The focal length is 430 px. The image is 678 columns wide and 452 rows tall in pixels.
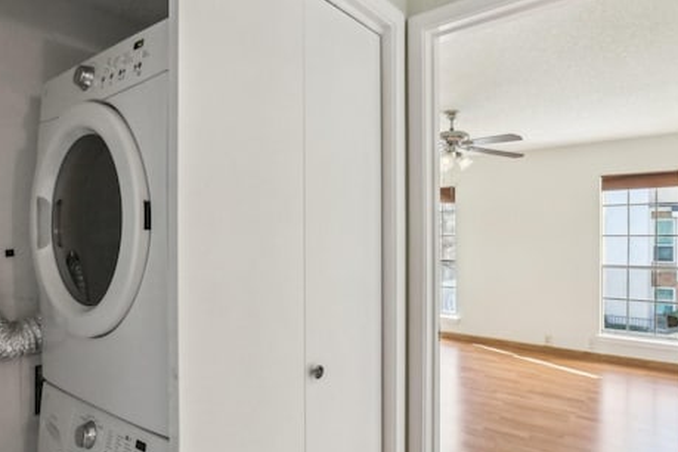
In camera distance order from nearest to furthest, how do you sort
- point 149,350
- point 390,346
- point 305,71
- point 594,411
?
point 149,350
point 305,71
point 390,346
point 594,411

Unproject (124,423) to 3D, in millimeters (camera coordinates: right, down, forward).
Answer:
(-503, 464, 976)

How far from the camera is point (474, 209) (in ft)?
18.2

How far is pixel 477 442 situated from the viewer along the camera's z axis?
108 inches

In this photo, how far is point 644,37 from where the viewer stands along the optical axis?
7.54 feet

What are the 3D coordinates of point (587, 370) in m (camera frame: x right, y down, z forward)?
(2.50, 1.46, 4.30)

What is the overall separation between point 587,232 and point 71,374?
5.08 metres

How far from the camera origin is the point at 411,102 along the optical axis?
4.73 feet

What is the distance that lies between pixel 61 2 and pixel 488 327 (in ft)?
17.1

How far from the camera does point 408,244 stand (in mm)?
1460

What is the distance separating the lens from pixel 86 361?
110 cm

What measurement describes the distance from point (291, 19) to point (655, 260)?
4.94 meters

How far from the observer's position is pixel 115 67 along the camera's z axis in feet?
3.48

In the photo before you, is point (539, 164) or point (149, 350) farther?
point (539, 164)

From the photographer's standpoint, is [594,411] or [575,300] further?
[575,300]

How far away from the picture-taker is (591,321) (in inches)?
187

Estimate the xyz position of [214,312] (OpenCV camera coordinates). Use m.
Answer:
(-0.25, 0.18, 0.86)

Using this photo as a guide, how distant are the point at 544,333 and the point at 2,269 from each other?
5.17m

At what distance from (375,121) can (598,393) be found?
11.7ft

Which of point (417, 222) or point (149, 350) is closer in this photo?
point (149, 350)

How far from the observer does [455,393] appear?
144 inches

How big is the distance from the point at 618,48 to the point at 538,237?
9.97ft

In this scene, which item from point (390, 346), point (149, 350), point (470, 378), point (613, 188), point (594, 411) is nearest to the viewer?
point (149, 350)
